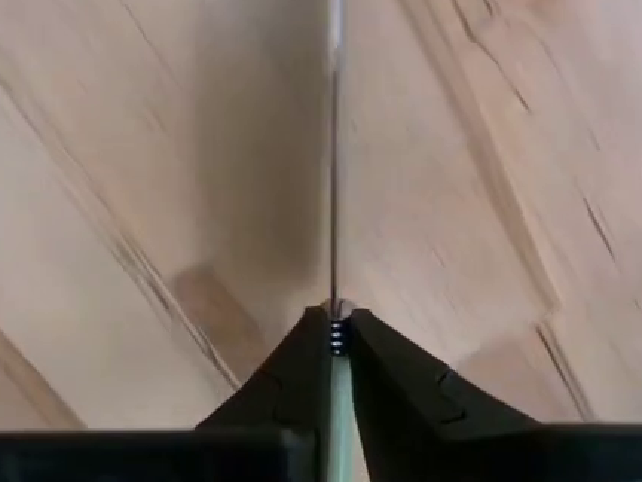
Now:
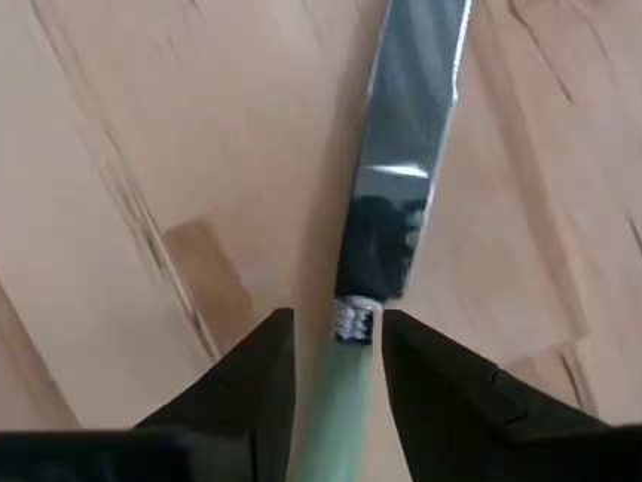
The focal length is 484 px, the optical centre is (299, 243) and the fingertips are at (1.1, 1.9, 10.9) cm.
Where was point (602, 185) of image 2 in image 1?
[561, 178]
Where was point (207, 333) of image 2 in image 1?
[220, 360]
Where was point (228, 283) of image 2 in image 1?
[233, 314]
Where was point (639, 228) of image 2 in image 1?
[595, 211]
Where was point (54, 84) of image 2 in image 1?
[38, 159]
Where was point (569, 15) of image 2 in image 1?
[520, 30]
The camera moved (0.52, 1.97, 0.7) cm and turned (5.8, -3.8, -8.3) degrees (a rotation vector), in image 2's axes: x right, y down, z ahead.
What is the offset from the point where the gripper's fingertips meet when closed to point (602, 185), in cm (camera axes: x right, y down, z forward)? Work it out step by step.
Same point in image 1: (561, 178)
Lens distortion: small
With the camera's turn undone = (561, 178) rotated by (-5.8, 3.8, 8.3) degrees = (606, 268)
Shift in y = 268 - 185 = 83 px
Pixels from centre = 268 - 243 = 25 px
Depth = (focal length * move down - pixels from centre * move ahead) / shift = (484 * 1.97 - 25 * 0.7) / 83 = (953.48 - 17.5) / 83 = 935.98 / 83 = 11.3 cm
Right of the camera = (x - centre x) * depth / focal length = (602 - 299) * 11.3 / 484 = 7.1 cm
Down from the camera = (y - centre y) * depth / focal length = (185 - 243) * 11.3 / 484 = -1.4 cm
Offset = (right, down, depth) - fingertips = (7.1, -1.4, 11.3) - (1.1, 1.9, 10.9) = (6.0, -3.3, 0.4) cm
Would the fingertips close on that exact spot? no
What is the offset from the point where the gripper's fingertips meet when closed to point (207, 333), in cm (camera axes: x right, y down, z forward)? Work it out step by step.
Same point in image 1: (220, 360)
Lens distortion: small
With the camera's turn undone = (220, 360) rotated by (-5.8, 3.8, 8.3) degrees = (231, 401)
Shift in y = 401 - 333 = 68 px
Pixels from centre = 401 - 243 = 158 px
Depth = (focal length * move down - pixels from centre * move ahead) / shift = (484 * 1.97 - 158 * 0.7) / 68 = (953.48 - 110.6) / 68 = 842.88 / 68 = 12.4 cm
Right of the camera = (x - centre x) * depth / focal length = (207 - 299) * 12.4 / 484 = -2.4 cm
Down from the camera = (y - centre y) * depth / focal length = (333 - 243) * 12.4 / 484 = 2.3 cm
Offset = (right, down, depth) - fingertips = (-2.4, 2.3, 12.4) - (1.1, 1.9, 10.9) = (-3.5, 0.4, 1.5) cm
Would the fingertips close on that exact spot? maybe
